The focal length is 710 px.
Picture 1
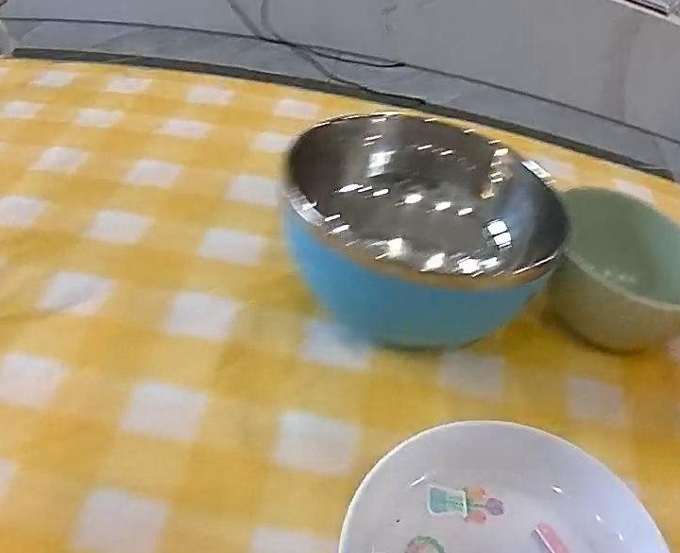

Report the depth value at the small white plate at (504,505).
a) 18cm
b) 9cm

a

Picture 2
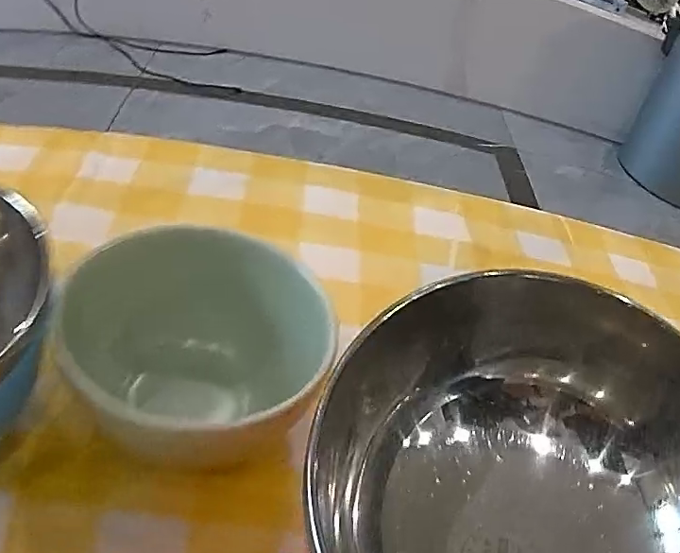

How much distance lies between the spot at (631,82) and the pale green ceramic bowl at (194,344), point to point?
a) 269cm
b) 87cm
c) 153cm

c

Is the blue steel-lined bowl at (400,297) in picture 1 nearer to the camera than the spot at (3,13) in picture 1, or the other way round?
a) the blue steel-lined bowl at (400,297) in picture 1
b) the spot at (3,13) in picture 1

a

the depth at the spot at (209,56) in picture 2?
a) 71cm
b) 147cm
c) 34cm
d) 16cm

b

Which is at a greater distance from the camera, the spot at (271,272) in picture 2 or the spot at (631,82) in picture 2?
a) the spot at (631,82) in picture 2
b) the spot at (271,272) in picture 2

a

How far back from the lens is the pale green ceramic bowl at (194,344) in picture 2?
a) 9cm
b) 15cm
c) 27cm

c

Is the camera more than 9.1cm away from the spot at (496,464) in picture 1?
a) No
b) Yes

b

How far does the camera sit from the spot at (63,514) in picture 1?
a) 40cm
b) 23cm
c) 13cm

b

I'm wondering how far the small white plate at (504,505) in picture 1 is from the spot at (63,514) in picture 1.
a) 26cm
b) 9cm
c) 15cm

c

